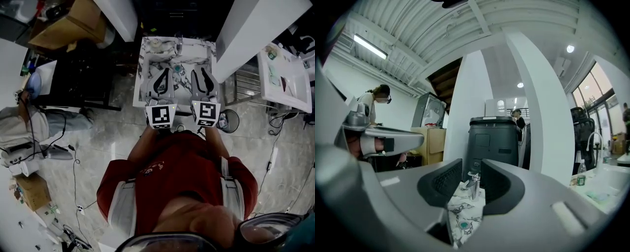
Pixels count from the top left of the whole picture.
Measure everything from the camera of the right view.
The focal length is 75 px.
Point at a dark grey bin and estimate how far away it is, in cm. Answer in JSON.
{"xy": [494, 140], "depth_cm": 68.4}
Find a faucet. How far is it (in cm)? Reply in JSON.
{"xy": [472, 183], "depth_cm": 26.6}
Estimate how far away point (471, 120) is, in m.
0.814
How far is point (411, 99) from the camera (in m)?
2.454
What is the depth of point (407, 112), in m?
2.352
